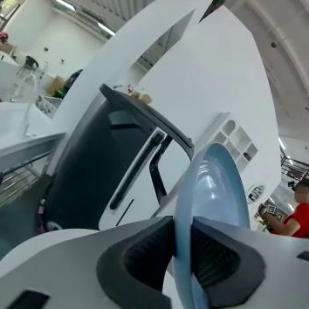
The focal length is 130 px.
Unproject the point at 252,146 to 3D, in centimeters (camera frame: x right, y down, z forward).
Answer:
(176.1, -14.7, 197.4)

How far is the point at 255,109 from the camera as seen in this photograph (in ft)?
6.402

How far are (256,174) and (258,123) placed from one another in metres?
1.082

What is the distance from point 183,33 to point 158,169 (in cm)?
210.3

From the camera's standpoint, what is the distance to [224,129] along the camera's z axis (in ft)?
6.062

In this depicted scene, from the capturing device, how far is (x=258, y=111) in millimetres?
1961

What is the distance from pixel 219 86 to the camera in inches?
73.03

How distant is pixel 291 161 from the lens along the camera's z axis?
12.498ft

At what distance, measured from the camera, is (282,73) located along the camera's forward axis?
2.961m

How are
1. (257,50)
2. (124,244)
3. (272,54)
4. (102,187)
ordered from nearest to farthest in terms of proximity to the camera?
(124,244), (102,187), (257,50), (272,54)

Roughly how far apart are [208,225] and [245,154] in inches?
98.01

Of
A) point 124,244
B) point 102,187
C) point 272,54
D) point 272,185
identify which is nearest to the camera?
point 124,244

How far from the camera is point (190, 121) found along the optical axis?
1987 millimetres

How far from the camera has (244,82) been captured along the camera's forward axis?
1.833 metres

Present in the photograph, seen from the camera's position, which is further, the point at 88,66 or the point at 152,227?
the point at 88,66

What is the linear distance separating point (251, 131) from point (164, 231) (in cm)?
271.3

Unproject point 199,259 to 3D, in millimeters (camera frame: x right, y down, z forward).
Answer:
(30, 79, 79)

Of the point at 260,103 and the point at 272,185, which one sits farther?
the point at 272,185

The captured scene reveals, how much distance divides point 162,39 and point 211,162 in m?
3.211

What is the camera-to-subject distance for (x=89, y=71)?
92.9 cm

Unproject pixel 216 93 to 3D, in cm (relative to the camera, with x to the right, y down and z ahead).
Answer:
(99.9, -102.3, 187.9)

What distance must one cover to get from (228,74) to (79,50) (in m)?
4.232

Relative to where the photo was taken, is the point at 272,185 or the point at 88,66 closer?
the point at 88,66
